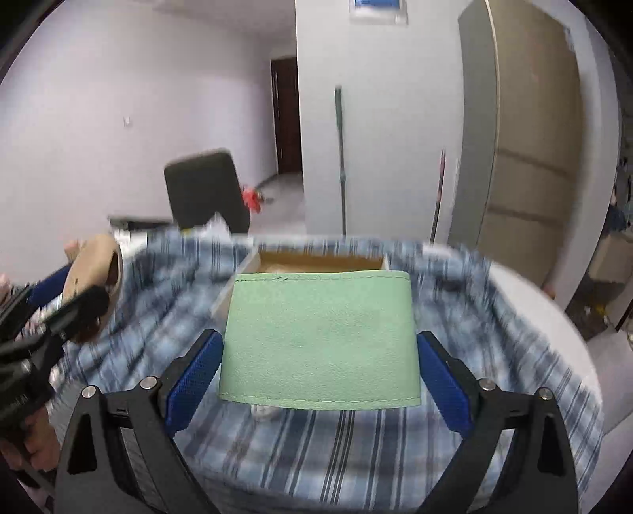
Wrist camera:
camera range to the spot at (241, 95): 100.5 inches
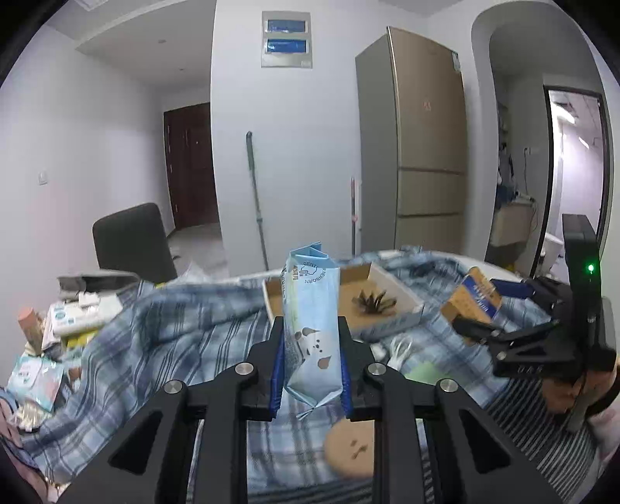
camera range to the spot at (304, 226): 61.7 inches
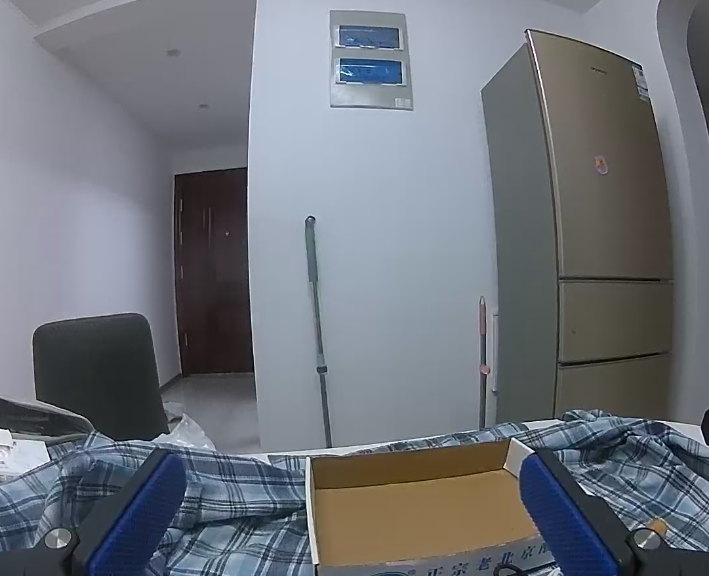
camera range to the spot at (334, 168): 58.5 inches
